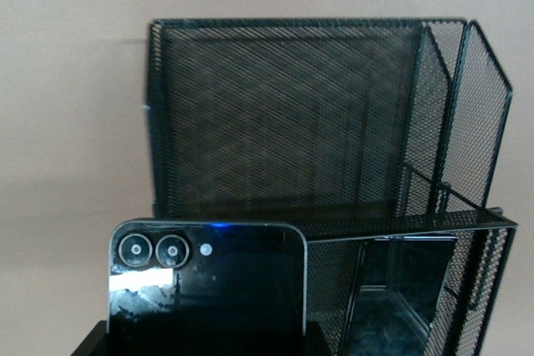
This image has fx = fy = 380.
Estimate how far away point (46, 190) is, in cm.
36.2
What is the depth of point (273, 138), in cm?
36.8
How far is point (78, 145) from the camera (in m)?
0.350
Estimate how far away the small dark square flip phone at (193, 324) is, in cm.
15.2
